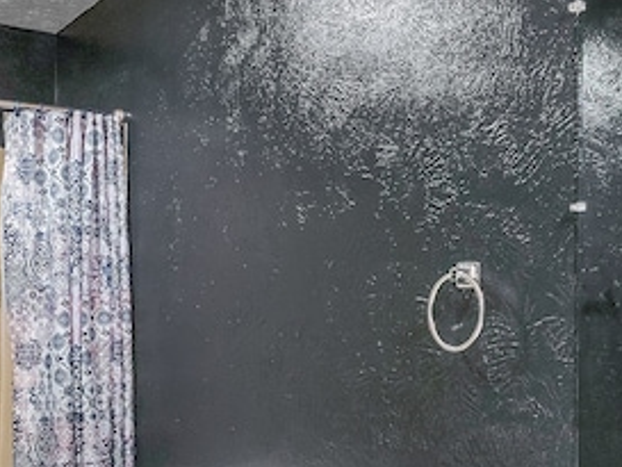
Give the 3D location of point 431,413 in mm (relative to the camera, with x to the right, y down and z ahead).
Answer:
(239, 361, 1743)

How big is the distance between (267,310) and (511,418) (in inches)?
33.6

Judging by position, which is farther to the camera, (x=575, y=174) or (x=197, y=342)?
(x=197, y=342)

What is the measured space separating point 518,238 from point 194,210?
4.23 ft

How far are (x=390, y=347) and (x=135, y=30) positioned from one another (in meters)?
1.70

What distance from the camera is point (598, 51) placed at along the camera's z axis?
1458 mm

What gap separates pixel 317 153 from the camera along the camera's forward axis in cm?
209

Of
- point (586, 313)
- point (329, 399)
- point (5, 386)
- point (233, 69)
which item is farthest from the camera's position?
point (5, 386)

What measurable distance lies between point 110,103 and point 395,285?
1.76m

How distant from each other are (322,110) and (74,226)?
1.14 meters

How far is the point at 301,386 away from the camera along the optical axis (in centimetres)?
213

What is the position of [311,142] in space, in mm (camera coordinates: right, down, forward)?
(-3, -225, 2115)

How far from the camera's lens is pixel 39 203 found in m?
2.76

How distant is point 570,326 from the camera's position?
1.48 meters

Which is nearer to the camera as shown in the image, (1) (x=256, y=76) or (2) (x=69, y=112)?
(1) (x=256, y=76)

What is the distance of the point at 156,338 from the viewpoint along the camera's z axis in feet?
9.29

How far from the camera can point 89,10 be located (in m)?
3.40

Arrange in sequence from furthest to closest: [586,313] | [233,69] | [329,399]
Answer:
[233,69]
[329,399]
[586,313]

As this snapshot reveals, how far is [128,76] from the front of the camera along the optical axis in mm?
3054

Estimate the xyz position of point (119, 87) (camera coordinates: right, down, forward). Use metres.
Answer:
(-0.71, -0.54, 3.13)

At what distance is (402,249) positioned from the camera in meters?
1.83

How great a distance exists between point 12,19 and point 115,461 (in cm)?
192

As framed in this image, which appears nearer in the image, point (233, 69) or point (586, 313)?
point (586, 313)
